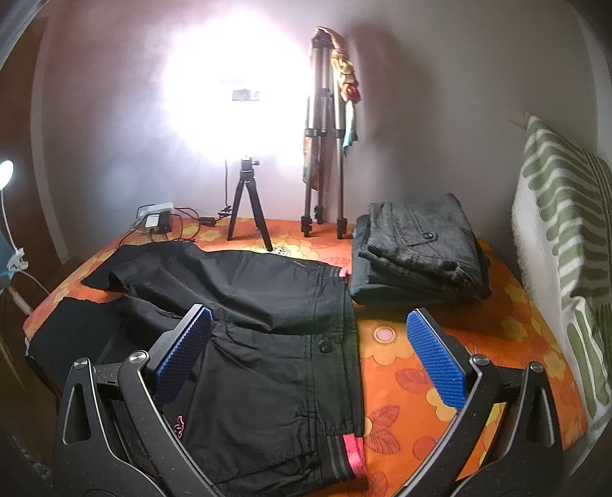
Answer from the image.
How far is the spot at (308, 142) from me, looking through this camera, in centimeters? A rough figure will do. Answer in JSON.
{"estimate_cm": 50}

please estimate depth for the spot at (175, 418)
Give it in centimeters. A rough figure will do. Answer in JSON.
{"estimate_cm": 17}

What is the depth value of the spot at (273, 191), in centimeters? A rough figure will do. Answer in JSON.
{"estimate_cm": 63}

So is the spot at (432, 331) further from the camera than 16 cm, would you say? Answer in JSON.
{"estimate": false}

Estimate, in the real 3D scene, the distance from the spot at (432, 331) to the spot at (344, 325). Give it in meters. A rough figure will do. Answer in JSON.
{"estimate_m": 0.23}

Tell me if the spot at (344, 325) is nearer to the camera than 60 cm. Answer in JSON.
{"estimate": true}

